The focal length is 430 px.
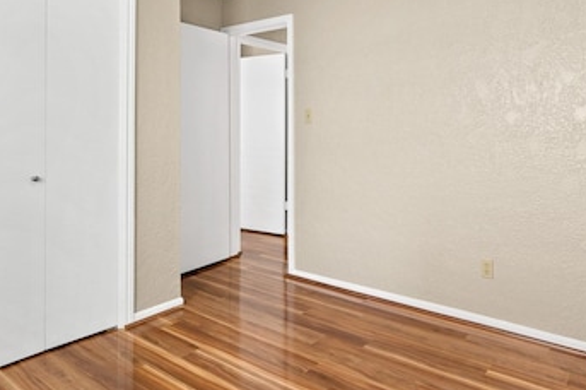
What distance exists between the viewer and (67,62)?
2703mm

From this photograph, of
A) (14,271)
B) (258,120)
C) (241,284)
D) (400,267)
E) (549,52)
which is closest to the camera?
(549,52)

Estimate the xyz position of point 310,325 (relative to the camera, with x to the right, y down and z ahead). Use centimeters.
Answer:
(15, 82, 296)

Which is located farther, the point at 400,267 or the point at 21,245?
the point at 400,267

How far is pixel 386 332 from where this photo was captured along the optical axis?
280cm

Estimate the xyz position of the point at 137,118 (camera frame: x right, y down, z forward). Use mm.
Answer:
(-983, -525, 3013)

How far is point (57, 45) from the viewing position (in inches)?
105

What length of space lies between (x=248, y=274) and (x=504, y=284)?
2.21 metres

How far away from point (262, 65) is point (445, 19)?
2975 millimetres

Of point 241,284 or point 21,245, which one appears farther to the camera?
point 241,284

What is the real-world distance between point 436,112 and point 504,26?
71 centimetres

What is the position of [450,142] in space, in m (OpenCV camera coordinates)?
(1.08, -0.36, 2.80)

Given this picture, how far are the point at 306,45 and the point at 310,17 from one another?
9.0 inches

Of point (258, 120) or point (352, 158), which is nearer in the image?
point (352, 158)

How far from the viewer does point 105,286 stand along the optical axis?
10.0 feet

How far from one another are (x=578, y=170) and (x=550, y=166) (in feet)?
0.49

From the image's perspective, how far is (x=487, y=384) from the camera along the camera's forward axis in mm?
2165

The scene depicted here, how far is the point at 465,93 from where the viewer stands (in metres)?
2.67

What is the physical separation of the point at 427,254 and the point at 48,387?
2.24 metres

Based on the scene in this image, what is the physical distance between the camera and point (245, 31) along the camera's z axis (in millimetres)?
4087

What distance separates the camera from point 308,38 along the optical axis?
140 inches

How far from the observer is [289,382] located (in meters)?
2.33

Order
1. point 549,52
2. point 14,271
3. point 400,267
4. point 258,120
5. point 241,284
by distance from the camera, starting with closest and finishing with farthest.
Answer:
1. point 549,52
2. point 14,271
3. point 400,267
4. point 241,284
5. point 258,120
